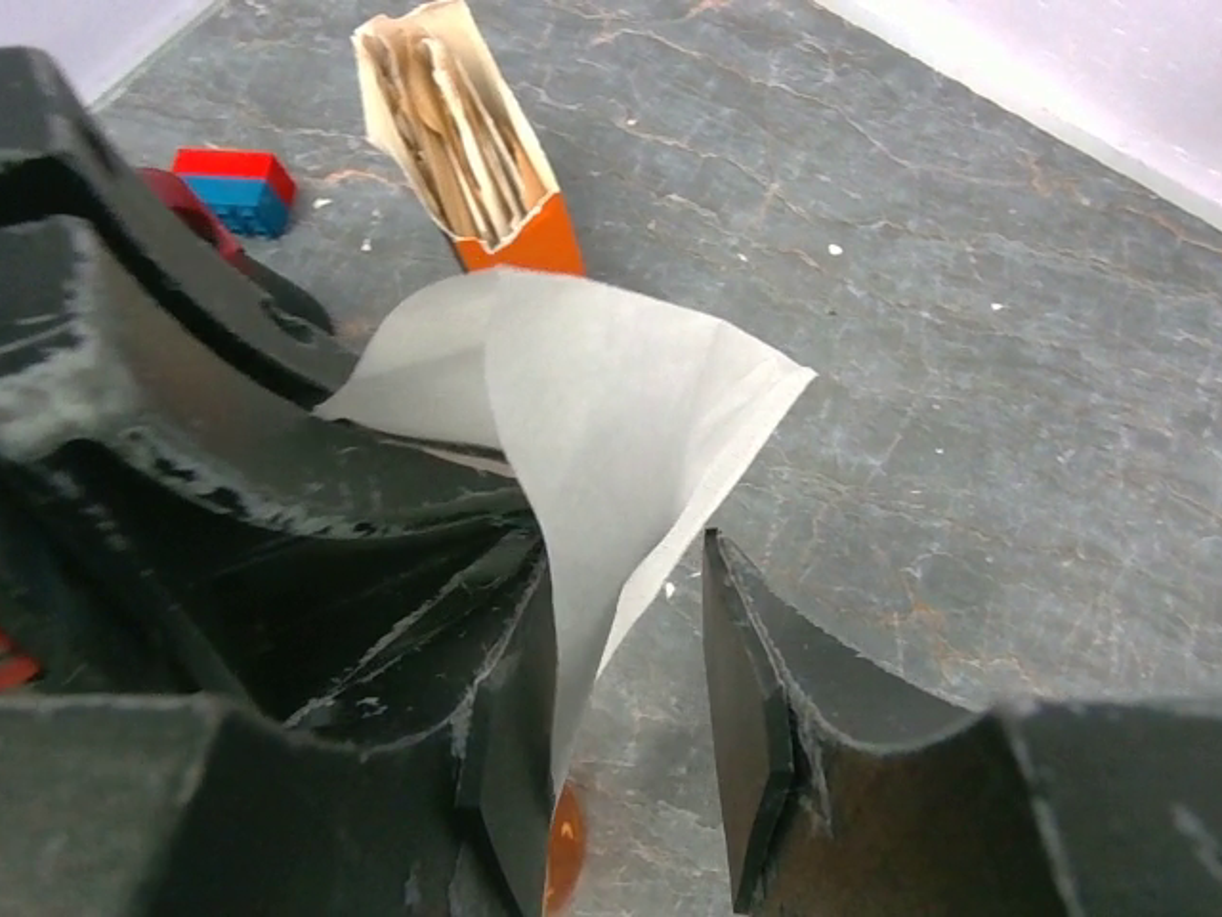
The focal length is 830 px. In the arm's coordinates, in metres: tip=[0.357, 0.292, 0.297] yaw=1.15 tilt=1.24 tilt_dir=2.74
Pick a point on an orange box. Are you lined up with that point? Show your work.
Orange box: pixel (447, 125)
Where the gripper would land if it went straight down: (671, 689)
Offset right in the picture ~ -0.102 m
Offset up in the picture ~ 0.255 m
Picture right, in the arm's axes = (cos(yaw), sin(yaw)) = (cos(1.15), sin(1.15)) = (0.408, 0.913)
Picture up, in the arm's axes = (-sin(yaw), cos(yaw)) = (-0.913, 0.408)
Move = offset right * picture right + offset up * picture up = -0.102 * (0.408, 0.913) + 0.255 * (-0.913, 0.408) = (-0.274, 0.011) m
New position = tip + move = (0.357, 0.292) + (-0.274, 0.011) = (0.083, 0.303) m
Distance to move = sqrt((-0.274)**2 + 0.011**2) = 0.274 m
Lined up (within 0.02 m)? 0.274 >= 0.02, so no
